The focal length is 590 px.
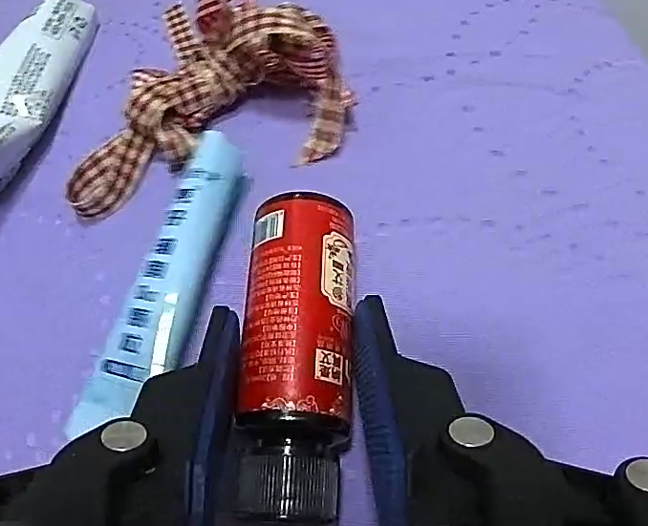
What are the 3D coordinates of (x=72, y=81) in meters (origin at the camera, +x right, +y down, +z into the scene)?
(-0.100, -0.070, 0.210)

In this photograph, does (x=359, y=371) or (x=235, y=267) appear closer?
(x=359, y=371)

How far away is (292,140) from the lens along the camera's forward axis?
0.577ft

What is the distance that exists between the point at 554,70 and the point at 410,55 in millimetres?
52

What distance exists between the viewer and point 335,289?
0.398ft

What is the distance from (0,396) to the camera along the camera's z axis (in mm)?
137

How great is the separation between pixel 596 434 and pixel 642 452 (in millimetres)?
12

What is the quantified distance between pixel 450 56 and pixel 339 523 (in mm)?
156

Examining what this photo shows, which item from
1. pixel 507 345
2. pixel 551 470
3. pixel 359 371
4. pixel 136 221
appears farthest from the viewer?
pixel 136 221

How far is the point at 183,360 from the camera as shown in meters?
0.133

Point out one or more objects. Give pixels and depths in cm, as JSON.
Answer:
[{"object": "tangled checked ribbon", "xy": [229, 86], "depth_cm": 17.9}, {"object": "flat blue tube", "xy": [172, 272], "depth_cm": 13.7}, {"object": "purple table", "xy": [527, 205], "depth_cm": 15.5}, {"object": "white wrapper", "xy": [4, 119], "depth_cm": 17.3}, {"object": "red bottle", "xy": [299, 311], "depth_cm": 11.6}]

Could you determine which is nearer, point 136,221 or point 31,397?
point 31,397

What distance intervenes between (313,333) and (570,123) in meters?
0.115

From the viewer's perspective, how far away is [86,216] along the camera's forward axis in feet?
0.551

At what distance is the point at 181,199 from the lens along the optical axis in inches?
5.82

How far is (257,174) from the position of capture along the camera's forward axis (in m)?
0.170

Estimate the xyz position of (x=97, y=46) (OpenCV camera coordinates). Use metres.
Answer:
(-0.096, -0.090, 0.222)

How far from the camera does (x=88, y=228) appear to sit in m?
0.166
